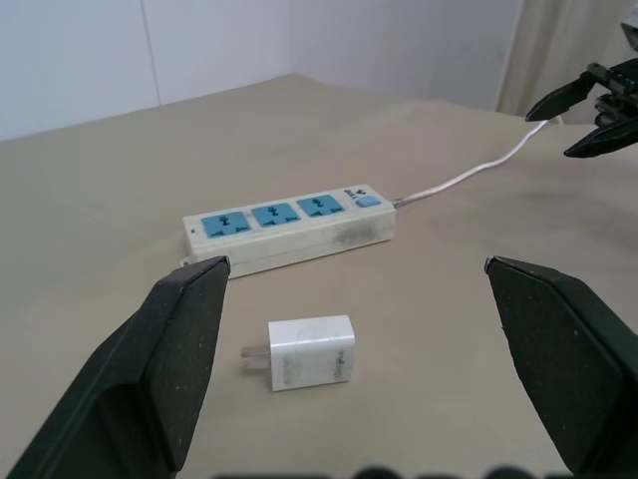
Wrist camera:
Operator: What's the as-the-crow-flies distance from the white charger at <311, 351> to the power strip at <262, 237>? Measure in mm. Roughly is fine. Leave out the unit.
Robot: 111
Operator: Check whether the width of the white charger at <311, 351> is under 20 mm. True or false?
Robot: false
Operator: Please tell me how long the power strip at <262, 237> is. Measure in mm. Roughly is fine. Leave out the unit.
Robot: 166
